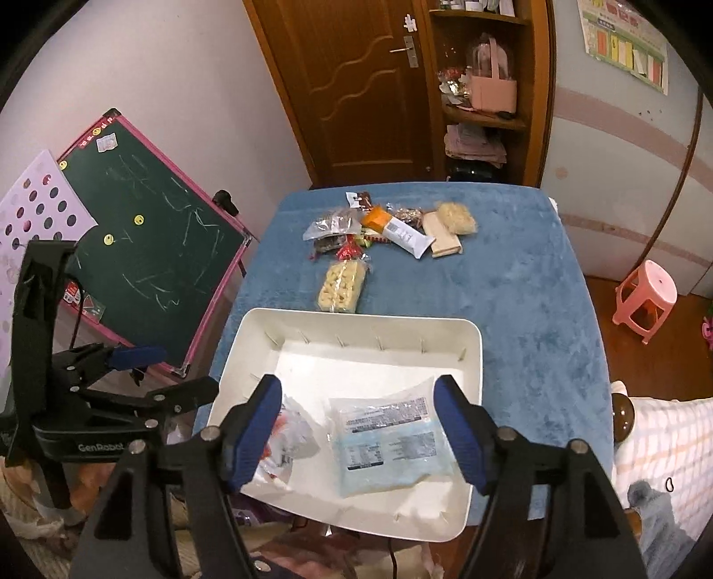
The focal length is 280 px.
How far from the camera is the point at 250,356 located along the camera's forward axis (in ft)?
1.242

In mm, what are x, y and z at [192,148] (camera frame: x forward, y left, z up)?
(816, 669, 644)

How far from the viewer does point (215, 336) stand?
3.695 feet

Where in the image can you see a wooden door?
(356,80)

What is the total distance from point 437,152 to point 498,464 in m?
1.684

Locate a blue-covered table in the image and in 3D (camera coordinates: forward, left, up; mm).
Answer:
(526,285), at (392, -282, 36)

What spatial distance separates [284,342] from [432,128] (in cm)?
145.5

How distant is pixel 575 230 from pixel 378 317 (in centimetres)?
114.0

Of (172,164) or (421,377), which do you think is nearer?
(421,377)

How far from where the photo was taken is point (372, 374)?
0.375m

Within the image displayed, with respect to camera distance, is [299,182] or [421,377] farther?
[299,182]

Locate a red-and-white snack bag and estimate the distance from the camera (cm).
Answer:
[290,427], 30.6 cm

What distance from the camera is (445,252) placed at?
453 millimetres

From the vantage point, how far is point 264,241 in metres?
0.588

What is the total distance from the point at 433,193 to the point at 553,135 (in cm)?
58.3

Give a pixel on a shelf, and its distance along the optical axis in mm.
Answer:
[486, 120], 708 mm

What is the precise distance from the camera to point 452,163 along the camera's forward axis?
1.102 metres

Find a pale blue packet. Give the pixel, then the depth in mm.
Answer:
[387,445], 291 mm

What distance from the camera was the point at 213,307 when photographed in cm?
72.5

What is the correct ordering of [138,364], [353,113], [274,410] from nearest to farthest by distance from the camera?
[274,410] → [138,364] → [353,113]

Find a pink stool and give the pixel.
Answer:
(645, 298)

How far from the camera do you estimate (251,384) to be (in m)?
0.377

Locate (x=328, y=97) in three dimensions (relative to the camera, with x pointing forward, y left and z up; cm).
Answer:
(122.5, 16.5, 120.3)
